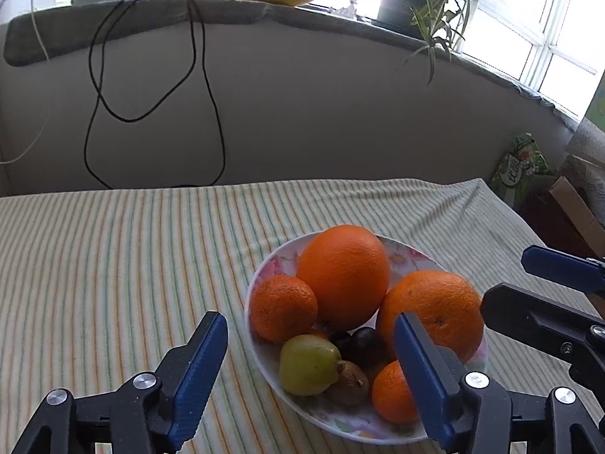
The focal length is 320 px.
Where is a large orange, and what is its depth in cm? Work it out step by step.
Location: (344, 265)
Endpoints: (324, 231), (370, 316)
Size in pixels = √((370 - 324)² + (316 - 231)²) = 97 px
True size ≈ 6.5 cm
Depth = focal length · true size / size in pixels = 320 · 6.5 / 97 = 21.4 cm
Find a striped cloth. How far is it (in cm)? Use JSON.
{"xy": [39, 296], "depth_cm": 18.3}
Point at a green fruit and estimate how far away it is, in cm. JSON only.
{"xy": [310, 360], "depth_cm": 15.3}
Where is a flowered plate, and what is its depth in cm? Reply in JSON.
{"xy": [359, 423], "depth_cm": 15.4}
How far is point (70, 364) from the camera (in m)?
0.158
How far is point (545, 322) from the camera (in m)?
0.086
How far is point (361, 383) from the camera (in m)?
0.164
